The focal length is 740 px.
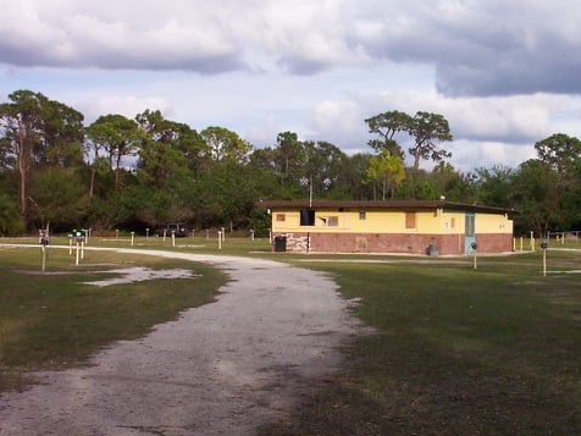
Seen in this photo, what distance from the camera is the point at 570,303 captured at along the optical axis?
16513mm

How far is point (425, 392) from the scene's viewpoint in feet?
24.9

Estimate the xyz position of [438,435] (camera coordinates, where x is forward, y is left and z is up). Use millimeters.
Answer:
(5965, -1222, -1793)

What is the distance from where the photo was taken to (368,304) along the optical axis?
1643 centimetres

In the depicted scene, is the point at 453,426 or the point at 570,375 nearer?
the point at 453,426

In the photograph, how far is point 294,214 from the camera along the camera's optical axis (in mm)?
47864

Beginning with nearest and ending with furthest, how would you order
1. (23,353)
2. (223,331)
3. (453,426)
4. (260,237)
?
(453,426) → (23,353) → (223,331) → (260,237)

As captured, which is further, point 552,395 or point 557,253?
point 557,253

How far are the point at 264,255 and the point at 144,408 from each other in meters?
35.4

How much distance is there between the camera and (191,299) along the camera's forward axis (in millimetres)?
17483

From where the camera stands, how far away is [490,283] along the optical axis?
73.5ft

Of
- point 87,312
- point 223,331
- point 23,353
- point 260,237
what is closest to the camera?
point 23,353

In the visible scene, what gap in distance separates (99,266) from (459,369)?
23.1 m

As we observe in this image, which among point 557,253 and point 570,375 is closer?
point 570,375

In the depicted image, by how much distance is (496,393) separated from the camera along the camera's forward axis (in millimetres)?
7489

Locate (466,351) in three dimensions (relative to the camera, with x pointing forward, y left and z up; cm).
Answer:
(1019, -249, -188)

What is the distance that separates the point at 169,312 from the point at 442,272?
15.1 metres

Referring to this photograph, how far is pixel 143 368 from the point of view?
29.9 feet

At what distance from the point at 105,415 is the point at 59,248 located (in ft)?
138

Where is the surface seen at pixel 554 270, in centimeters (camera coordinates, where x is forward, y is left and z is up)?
(2949, -1086, -216)

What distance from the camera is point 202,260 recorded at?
1375 inches

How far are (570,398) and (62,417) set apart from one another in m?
4.84

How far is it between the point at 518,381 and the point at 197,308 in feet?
29.2
